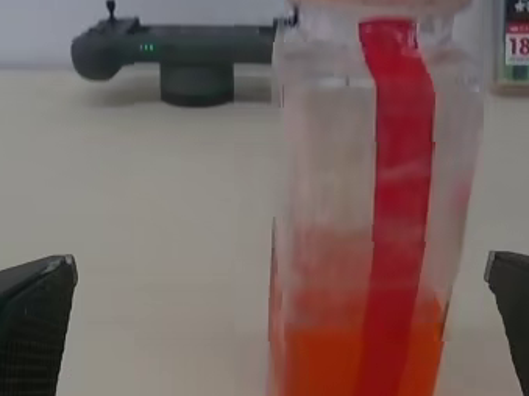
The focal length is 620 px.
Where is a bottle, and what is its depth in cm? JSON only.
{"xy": [378, 92], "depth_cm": 12.1}
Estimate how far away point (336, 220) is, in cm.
13.5
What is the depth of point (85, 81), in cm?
57.9
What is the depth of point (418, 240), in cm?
13.5
